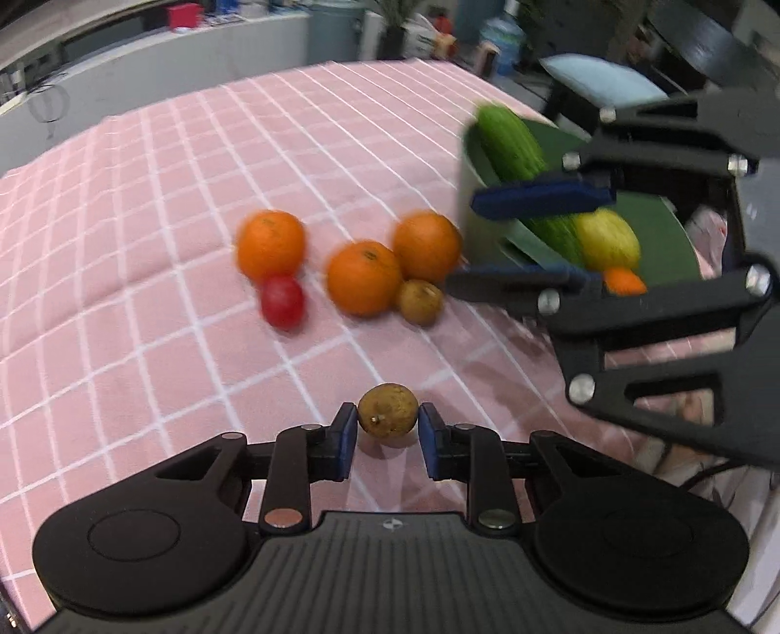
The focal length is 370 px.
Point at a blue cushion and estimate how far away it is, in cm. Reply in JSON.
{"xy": [605, 82], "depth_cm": 48.6}
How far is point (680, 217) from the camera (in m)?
0.52
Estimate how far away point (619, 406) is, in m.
0.07
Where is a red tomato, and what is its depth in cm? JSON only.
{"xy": [282, 302], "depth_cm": 18.4}
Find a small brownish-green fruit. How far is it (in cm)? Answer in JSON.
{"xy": [388, 406], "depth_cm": 15.2}
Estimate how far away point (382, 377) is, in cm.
19.3
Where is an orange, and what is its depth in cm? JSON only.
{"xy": [364, 273], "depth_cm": 18.9}
